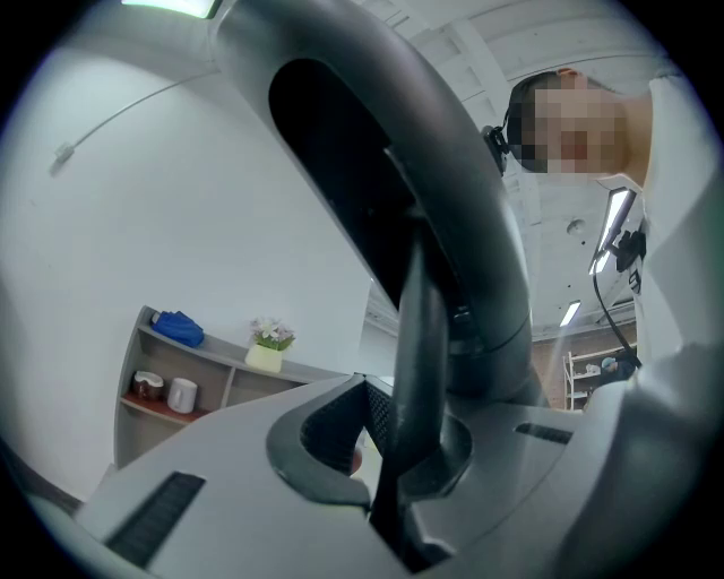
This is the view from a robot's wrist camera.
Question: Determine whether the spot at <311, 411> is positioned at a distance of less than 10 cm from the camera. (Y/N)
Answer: Y

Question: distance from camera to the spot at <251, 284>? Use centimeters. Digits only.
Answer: 64.2

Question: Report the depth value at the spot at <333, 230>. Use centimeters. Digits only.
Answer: 102.8

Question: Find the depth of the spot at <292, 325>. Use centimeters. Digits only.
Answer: 73.5

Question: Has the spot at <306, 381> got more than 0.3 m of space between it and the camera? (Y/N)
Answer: Y

